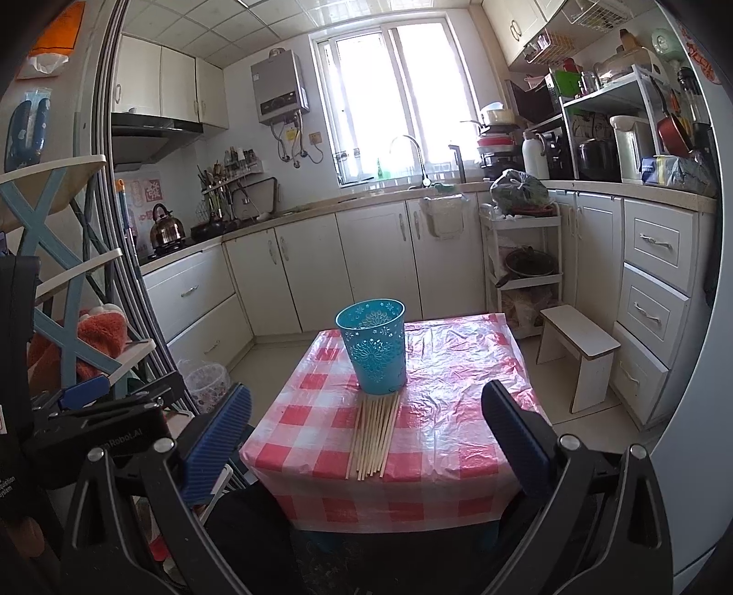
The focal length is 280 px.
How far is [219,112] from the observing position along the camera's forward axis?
5.266 ft

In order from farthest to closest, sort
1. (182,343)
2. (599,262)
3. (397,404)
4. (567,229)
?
(182,343)
(567,229)
(599,262)
(397,404)

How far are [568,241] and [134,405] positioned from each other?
56.21 inches

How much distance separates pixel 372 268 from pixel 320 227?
359 mm

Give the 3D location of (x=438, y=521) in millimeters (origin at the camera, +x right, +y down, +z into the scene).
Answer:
(119, 357, 357)

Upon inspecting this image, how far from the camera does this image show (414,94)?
5.184ft

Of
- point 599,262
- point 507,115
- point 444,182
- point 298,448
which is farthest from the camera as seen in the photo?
point 444,182

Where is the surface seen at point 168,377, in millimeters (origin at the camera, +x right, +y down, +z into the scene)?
(-130, 47, 147)

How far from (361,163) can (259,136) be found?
2.750ft

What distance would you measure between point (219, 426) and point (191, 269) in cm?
151.4

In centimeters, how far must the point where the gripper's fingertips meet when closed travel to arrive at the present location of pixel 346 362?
55.7

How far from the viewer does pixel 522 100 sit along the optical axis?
1.144m

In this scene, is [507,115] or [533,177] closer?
[533,177]

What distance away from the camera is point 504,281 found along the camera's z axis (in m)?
1.160

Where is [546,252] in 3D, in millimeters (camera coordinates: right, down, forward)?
(948, -287, 1252)

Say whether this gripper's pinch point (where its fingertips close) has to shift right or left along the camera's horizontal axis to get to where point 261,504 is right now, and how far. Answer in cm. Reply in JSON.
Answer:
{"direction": "left", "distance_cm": 19.3}

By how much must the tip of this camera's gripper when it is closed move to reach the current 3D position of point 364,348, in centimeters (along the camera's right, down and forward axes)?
(-0.4, 3.7, 36.7)

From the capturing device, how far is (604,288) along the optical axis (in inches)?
31.50

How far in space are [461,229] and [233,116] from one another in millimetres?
1983

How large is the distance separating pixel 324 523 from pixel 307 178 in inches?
79.68

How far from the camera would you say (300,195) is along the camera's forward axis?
1931 mm

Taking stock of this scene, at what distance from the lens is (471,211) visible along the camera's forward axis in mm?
1310

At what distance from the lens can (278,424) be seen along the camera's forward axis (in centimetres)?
49.4

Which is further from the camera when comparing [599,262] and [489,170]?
[489,170]

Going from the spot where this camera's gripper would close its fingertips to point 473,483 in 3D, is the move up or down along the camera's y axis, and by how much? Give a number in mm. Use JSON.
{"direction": "down", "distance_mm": 213}

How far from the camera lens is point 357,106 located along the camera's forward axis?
166.9 centimetres

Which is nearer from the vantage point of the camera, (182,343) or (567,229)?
(567,229)
